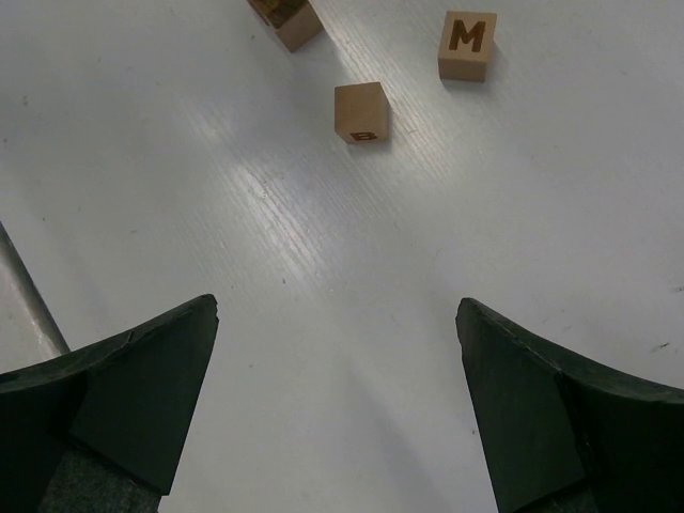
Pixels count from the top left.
To drag the plain wood cube near (361,106) away from the lettered block near (466,45), should I pull it leftward in the picture?
yes
Taking horizontal pixel position as a number rising toward the right, does the plain wood cube near (361,106) score higher than the lettered block near (466,45)?
no
